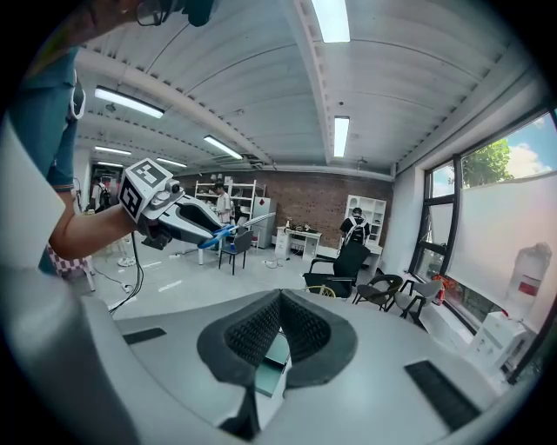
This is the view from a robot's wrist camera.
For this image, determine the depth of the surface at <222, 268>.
8.4 feet
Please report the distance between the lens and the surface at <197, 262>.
8.4 feet
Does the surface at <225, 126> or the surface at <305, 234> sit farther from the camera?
the surface at <305, 234>
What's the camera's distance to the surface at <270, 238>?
15.0 feet
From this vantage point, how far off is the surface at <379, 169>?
11.3 feet
